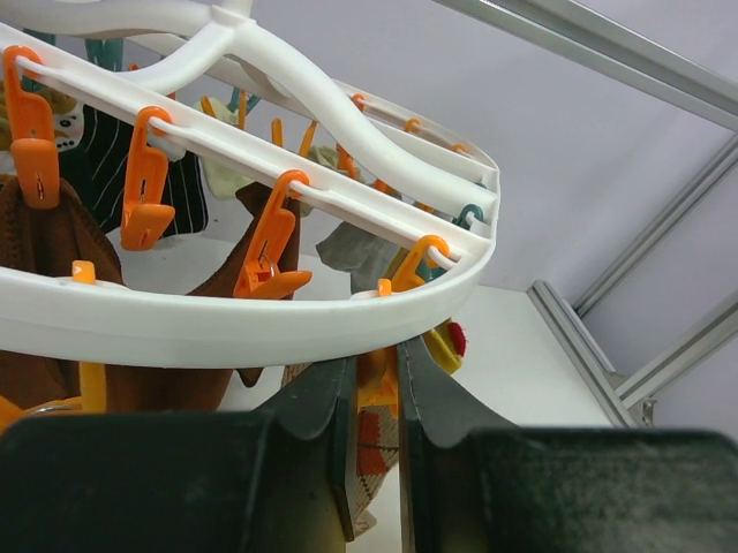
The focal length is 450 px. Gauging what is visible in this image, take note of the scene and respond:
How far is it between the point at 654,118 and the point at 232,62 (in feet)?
2.43

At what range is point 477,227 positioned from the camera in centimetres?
19.8

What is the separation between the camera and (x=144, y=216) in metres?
0.19

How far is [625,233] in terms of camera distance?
94.2cm

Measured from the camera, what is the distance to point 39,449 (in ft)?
0.11

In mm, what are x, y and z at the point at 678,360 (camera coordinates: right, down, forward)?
(493, 135, 723)

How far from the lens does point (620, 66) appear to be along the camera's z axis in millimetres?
338

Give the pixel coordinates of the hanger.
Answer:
(231,323)

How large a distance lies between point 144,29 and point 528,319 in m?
0.84

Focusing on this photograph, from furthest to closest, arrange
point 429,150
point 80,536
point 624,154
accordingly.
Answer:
point 624,154 > point 429,150 > point 80,536

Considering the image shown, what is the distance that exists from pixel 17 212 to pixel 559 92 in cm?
68.1

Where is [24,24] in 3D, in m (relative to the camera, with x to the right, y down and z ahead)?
(-0.187, -0.135, 0.239)

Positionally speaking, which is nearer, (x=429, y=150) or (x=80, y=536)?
(x=80, y=536)

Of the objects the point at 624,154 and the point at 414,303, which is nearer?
the point at 414,303

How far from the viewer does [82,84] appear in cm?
17.4

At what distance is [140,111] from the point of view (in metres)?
0.17

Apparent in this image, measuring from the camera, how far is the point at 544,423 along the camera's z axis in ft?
2.33

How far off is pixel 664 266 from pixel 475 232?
903 mm
